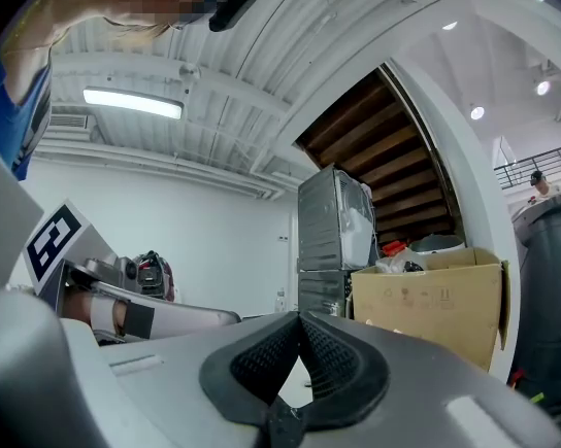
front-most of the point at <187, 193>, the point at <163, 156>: The point at <163, 156>.
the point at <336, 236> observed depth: 1.05 metres.
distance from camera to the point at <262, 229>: 2.96 metres.
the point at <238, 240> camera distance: 2.70 metres.
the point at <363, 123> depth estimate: 1.44 metres.
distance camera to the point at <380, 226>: 2.21 metres.
